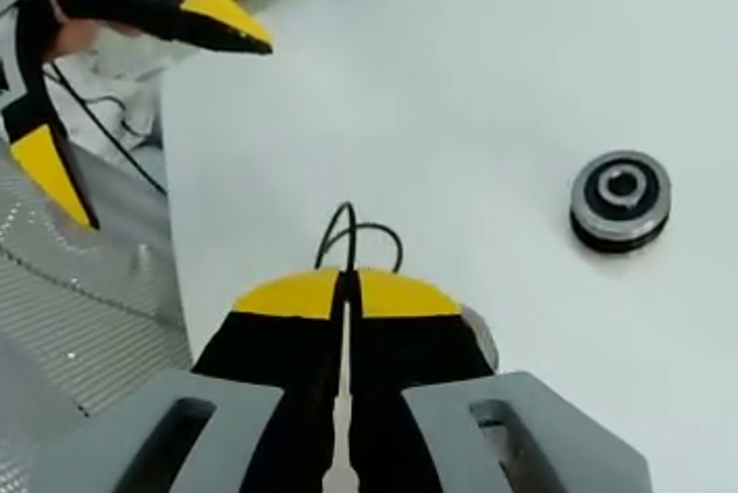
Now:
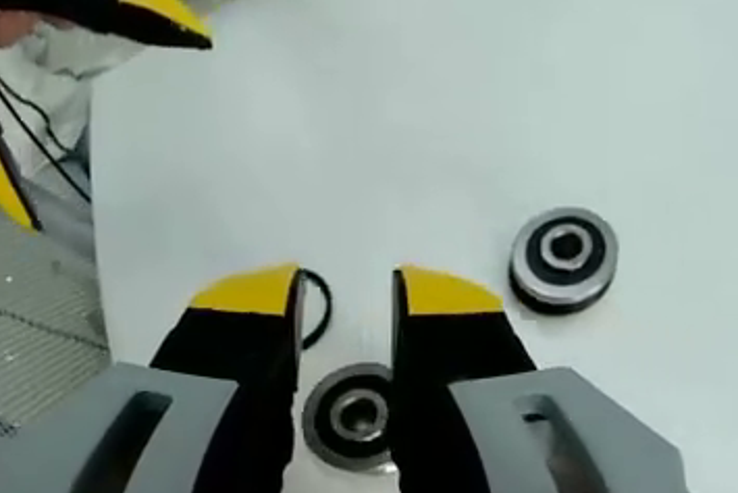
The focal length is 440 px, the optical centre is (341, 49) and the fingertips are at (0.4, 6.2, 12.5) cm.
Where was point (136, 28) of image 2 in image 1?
[198, 34]
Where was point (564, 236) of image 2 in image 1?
[619, 176]
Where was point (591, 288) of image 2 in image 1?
[648, 224]
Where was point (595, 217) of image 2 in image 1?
[647, 157]
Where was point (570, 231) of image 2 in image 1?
[625, 171]
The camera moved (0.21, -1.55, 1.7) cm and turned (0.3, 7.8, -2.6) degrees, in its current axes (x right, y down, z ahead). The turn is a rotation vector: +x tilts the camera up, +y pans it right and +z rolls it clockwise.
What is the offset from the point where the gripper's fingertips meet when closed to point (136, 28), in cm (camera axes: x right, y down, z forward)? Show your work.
In image 1: (198, 34)
Lens distortion: too large to triangulate
Depth by eye ≈ 18.2 cm
Right of the camera ≈ -9.2 cm
Down from the camera ≈ -0.9 cm
Offset = (right, down, depth) - fingertips = (-9.2, -0.9, 18.2) - (0.4, 6.2, 12.5) = (-9.6, -7.1, 5.7) cm
Between the fingers? no
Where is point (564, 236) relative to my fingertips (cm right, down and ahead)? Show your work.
In image 1: (619, 176)
Lens distortion: too large to triangulate
Depth by eye ≈ 13.9 cm
Right of the camera ≈ 8.3 cm
Down from the camera ≈ 7.0 cm
Offset = (right, down, depth) - fingertips = (8.3, 7.0, 13.9) - (0.4, 6.2, 12.5) = (7.9, 0.8, 1.4) cm
Between the fingers? no
